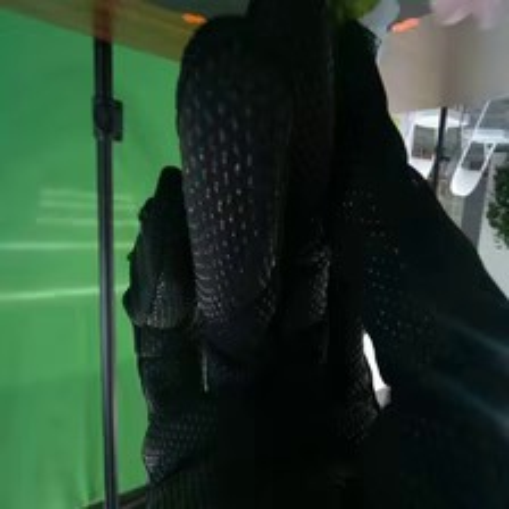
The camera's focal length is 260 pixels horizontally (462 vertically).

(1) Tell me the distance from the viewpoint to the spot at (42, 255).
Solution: 99.6cm
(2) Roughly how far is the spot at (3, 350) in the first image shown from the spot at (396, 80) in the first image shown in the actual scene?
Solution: 136.5cm
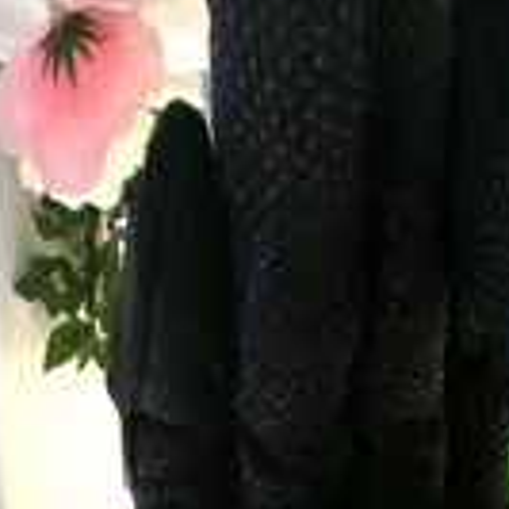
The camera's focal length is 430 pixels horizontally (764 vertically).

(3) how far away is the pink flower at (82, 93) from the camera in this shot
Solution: 13.9cm
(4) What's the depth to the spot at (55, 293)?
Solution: 303.1cm
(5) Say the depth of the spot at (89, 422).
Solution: 341.8cm
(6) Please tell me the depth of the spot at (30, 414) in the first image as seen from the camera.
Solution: 104.1cm
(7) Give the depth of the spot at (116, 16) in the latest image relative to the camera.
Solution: 15.0cm
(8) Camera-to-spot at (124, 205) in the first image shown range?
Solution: 110.2cm
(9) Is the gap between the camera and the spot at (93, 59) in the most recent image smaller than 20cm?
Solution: yep
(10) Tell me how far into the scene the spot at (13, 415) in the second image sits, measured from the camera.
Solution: 285.7cm
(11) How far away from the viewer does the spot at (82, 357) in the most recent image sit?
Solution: 317.5cm
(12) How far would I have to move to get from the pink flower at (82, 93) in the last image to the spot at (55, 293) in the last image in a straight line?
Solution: 314.2cm
